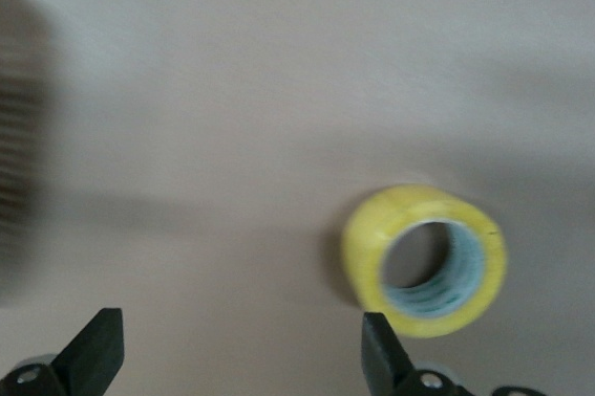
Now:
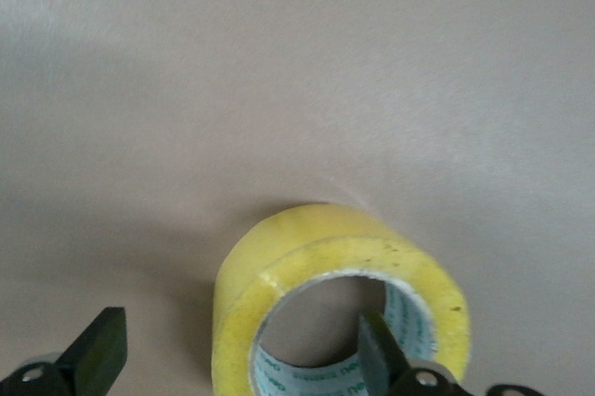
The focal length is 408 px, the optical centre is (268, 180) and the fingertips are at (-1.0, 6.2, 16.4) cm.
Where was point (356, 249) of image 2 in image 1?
[428, 208]
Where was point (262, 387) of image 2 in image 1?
[388, 300]
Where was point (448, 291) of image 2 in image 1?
[487, 224]
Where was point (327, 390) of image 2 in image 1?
[422, 296]
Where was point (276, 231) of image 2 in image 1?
[377, 204]
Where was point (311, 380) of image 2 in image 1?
[412, 293]
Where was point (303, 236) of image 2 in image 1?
[394, 205]
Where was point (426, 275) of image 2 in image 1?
[472, 216]
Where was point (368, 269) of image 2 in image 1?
[437, 218]
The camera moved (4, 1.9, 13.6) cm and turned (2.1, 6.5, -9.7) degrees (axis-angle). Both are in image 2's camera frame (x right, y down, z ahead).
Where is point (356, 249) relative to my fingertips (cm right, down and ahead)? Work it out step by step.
In image 1: (428, 208)
Lens distortion: small, but the point shifts too little to triangulate reliably
Depth ≈ 15.3 cm
Right of the camera = (x − centre x) × depth ÷ focal length = (356 − 268) × 15.3 ÷ 408 = 3.3 cm
Down from the camera = (y − centre y) × depth ÷ focal length = (249 − 180) × 15.3 ÷ 408 = 2.6 cm
From the fingertips = (right, down, depth) − fingertips = (3.3, 2.6, 15.3) − (-1.0, 6.2, 16.4) = (4.3, -3.6, -1.1) cm
If I closed now, would that point be between the fingertips? no
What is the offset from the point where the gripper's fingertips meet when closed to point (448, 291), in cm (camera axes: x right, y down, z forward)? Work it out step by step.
In image 1: (487, 224)
Lens distortion: small
Without the rotation = (487, 224) rotated by (-2.1, -6.5, 9.7) degrees = (421, 267)
Shift in x = 421 − 448 = -27 px
Pixels from centre = 421 − 268 = 153 px
Depth = (focal length × move right − pixels from centre × move ahead) ÷ shift = (408 × 4 − 153 × 13.6) ÷ (-27) = (1632 − 2080.8) ÷ (-27) = -448.8 ÷ (-27) = 16.6 cm
Right of the camera = (x − centre x) × depth ÷ focal length = (448 − 268) × 16.6 ÷ 408 = 7.3 cm
Down from the camera = (y − centre y) × depth ÷ focal length = (291 − 180) × 16.6 ÷ 408 = 4.5 cm
From the fingertips = (right, down, depth) − fingertips = (7.3, 4.5, 16.6) − (-1.0, 6.2, 16.4) = (8.3, -1.7, 0.2) cm
If I closed now, would that point be between the fingertips? no
